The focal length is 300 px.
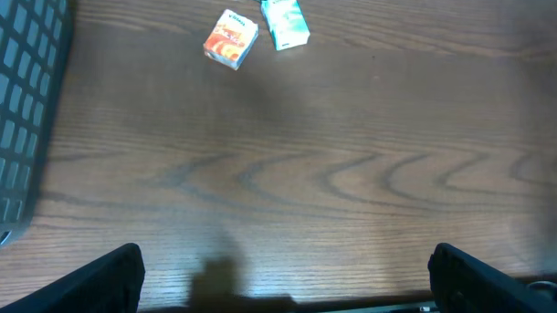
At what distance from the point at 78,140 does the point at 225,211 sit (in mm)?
209

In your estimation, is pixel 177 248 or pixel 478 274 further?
pixel 177 248

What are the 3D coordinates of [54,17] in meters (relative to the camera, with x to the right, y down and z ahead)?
(-0.271, -0.168, 0.360)

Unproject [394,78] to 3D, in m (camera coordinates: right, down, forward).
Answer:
(0.191, -0.129, 0.483)

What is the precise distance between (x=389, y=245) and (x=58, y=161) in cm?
45.6

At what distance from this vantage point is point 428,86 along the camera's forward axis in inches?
19.35

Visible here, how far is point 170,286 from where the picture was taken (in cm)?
36.6

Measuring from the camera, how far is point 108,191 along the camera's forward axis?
0.376 meters

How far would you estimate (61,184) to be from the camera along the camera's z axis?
1.210 feet

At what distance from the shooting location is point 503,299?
6.3 cm

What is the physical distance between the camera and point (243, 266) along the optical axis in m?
0.385

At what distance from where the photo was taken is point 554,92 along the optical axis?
1.759 feet

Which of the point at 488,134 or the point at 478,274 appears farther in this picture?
the point at 488,134

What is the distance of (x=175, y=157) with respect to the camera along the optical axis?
1.309 ft

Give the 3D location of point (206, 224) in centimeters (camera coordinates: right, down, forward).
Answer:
(-9.3, 8.8, 38.8)

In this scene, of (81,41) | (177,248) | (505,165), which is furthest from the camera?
(505,165)

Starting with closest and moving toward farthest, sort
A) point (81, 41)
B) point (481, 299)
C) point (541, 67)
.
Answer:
point (481, 299), point (81, 41), point (541, 67)

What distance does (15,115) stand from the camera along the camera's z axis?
30.2 cm

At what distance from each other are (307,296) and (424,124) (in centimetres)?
32.0

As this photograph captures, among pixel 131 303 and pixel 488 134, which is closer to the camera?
pixel 131 303

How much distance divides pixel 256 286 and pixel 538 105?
0.581 meters

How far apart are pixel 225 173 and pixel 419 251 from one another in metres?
0.303

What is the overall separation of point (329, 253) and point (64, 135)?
381 millimetres
